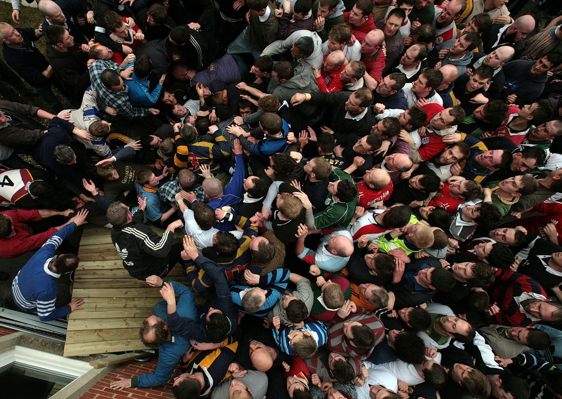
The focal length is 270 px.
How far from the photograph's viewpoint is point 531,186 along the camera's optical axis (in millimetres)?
4207

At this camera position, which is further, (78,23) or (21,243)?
(78,23)

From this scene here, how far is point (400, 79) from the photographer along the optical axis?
455 centimetres

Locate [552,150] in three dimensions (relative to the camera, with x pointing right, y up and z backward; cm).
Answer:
(572, 104, -578)

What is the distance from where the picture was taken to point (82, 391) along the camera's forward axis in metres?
3.31

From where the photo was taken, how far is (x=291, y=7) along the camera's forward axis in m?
5.11

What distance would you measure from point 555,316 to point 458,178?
7.28 feet

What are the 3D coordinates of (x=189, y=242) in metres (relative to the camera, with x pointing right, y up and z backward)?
(-1.19, -0.56, -3.56)

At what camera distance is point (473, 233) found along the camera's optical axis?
475cm

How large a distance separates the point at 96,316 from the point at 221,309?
217 centimetres

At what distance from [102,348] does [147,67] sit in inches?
170

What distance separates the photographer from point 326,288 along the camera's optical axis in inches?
137

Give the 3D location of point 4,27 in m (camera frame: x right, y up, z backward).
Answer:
(-4.42, 2.75, -4.38)

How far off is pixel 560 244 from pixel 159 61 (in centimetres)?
765

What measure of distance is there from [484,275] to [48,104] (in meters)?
8.26

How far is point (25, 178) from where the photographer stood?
4.18 meters

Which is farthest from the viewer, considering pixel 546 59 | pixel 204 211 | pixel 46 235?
pixel 546 59

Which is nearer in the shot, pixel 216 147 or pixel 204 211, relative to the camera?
pixel 204 211

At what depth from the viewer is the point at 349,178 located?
4.20 meters

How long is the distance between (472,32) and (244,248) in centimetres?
555

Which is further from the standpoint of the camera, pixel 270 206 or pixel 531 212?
pixel 531 212

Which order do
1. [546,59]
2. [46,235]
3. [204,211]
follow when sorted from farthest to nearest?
[546,59]
[46,235]
[204,211]

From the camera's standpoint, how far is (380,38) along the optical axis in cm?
472
